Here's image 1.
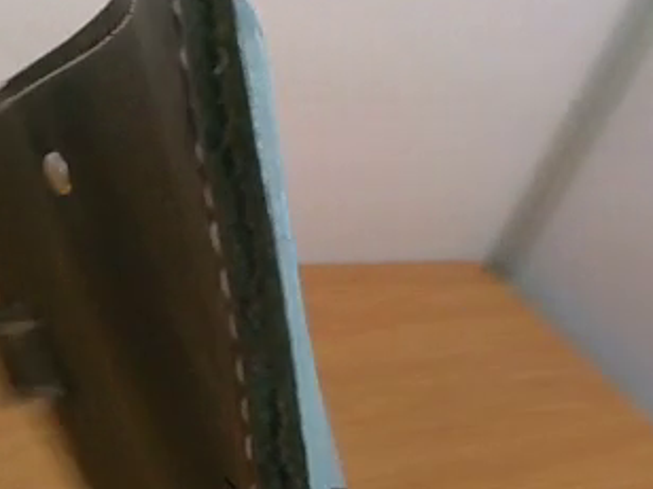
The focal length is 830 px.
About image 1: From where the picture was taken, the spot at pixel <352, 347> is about 725 millimeters away.
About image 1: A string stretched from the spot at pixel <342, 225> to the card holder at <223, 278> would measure 757 millimeters.
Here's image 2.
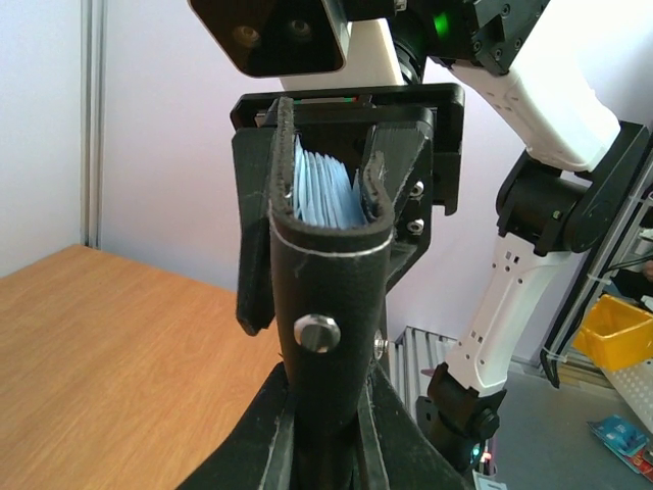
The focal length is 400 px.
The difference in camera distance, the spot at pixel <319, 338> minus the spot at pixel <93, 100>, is -706 millimeters.
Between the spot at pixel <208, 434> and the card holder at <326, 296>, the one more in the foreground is the card holder at <326, 296>.
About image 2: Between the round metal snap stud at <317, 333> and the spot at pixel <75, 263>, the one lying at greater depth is the spot at pixel <75, 263>.
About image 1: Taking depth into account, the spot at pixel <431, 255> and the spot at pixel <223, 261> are 876 millimeters apart.
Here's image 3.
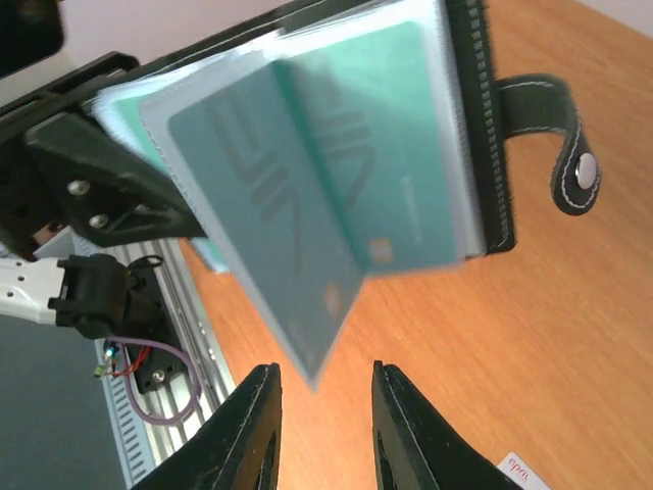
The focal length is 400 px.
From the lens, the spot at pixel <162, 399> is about 509 millimeters away.
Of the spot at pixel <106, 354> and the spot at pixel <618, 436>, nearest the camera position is the spot at pixel <618, 436>.
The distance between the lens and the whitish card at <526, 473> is 370 millimeters.
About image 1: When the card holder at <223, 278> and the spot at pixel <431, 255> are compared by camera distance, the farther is the spot at pixel <431, 255>.
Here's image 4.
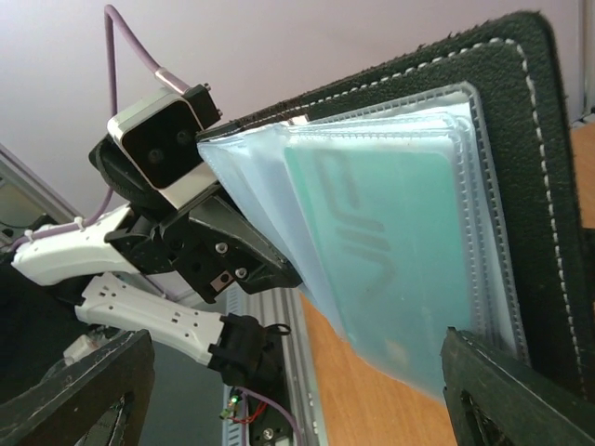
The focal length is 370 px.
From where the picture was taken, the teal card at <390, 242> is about 100 millimeters away.
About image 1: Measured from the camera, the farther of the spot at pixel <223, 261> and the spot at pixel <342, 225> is the spot at pixel <342, 225>.
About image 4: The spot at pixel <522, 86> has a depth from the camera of 64 millimeters.
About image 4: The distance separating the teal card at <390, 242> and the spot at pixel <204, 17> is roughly 575 millimeters.
